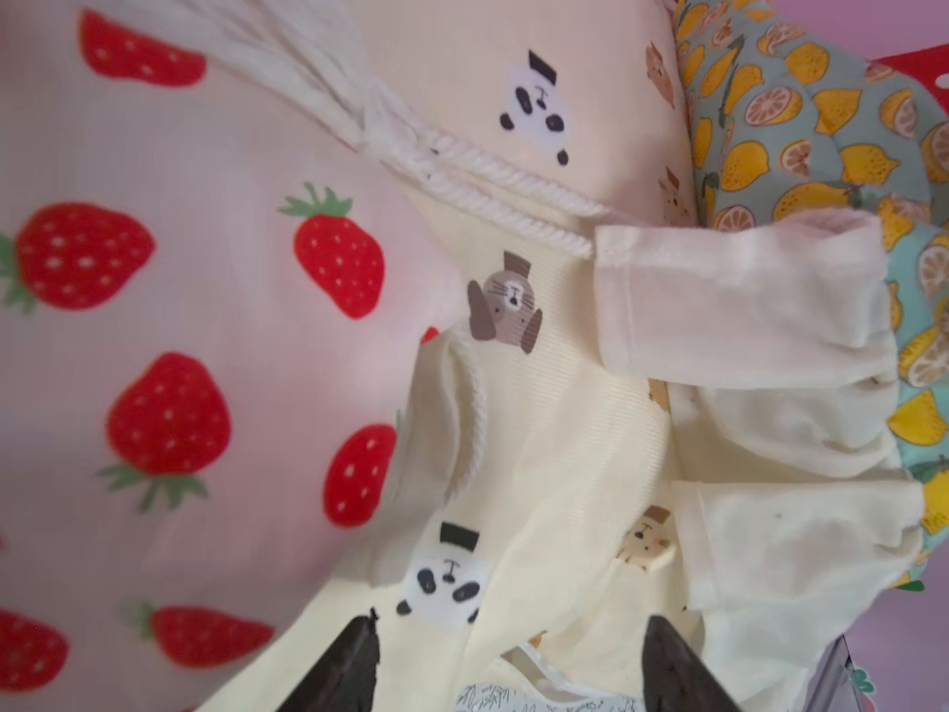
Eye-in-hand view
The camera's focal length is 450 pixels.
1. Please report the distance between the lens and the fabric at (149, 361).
That's 0.076 m.
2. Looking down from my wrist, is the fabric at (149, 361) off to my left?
yes
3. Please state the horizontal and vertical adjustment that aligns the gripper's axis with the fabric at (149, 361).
Shift 0.062 m to the left and 0.055 m up.
